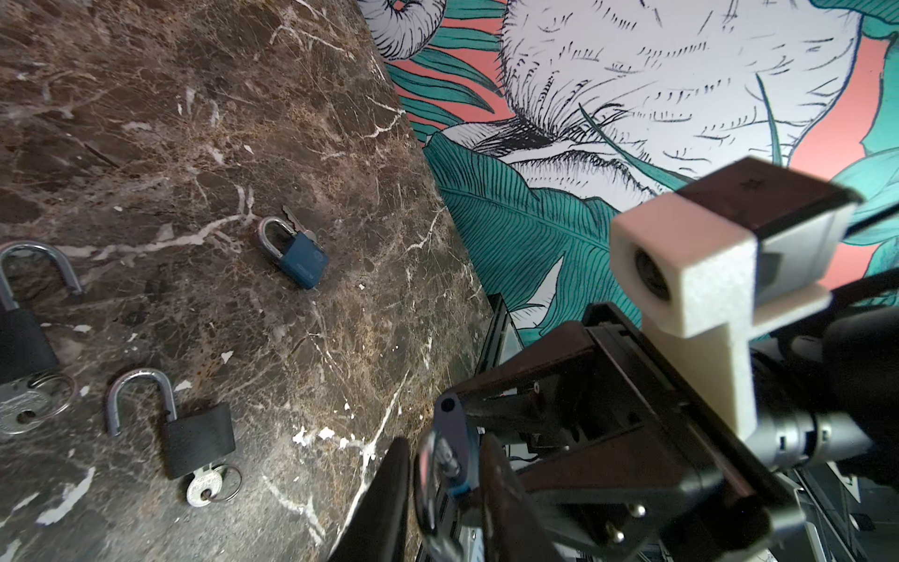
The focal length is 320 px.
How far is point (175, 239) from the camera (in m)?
0.206
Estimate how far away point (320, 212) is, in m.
0.324
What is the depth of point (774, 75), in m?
0.453
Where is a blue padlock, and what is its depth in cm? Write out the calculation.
Pixel: (304, 260)
Opposite edges: (278, 265), (303, 234)
Apparent span = sqrt((303 - 278)**2 + (265 - 234)**2) = 40 px
Real span ~ 3.4 cm
Depth = focal length * real span / apparent span = 320 * 3.4 / 40 = 27.2 cm
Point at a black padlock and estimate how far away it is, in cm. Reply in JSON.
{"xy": [198, 438], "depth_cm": 17.9}
